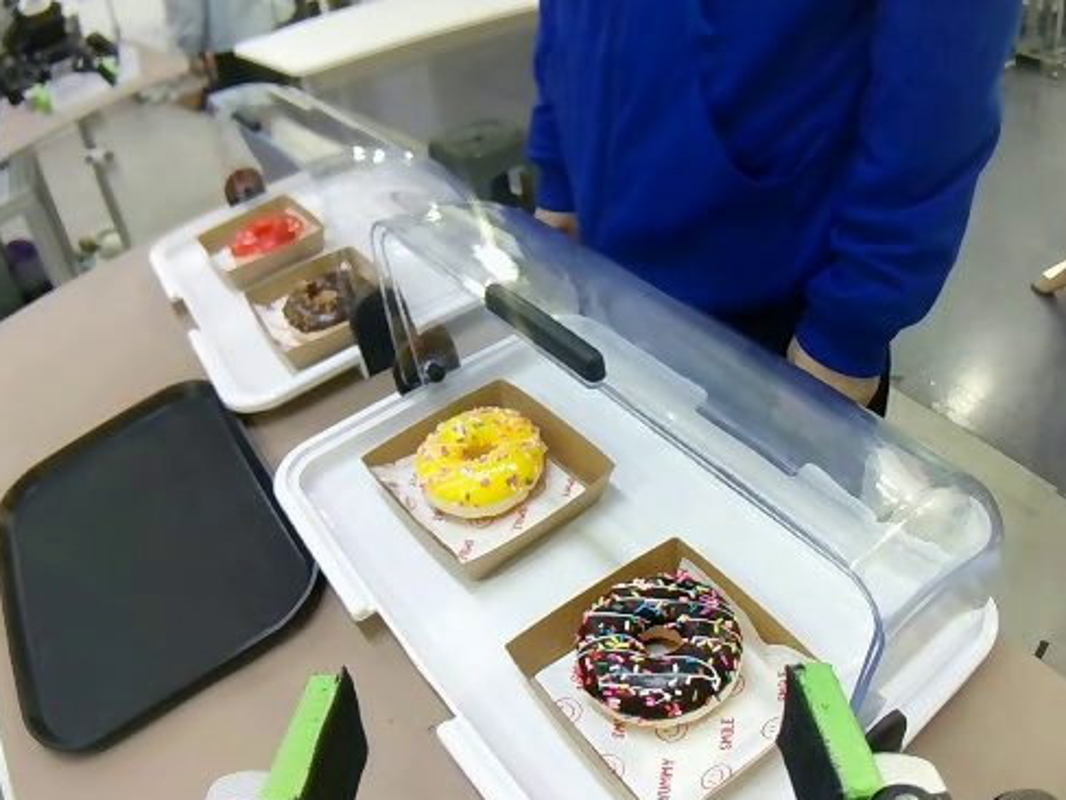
Operator: Which has fewer pixel columns between it and the image's left edge: the white paper liner at (671, 768) or the yellow donut at (481, 462)?
(a) the yellow donut
(b) the white paper liner
Robot: (a)
Operator: Drawing a vertical divider line midway between the white paper liner at (671, 768) and the yellow donut at (481, 462), which side of it is the white paper liner at (671, 768) on, left or right?
(a) right
(b) left
Robot: (a)
Operator: To slide the black tray at (151, 556) to the nearest side edge of the photo, which way should it move, right or left?
(a) right
(b) left
Robot: (b)
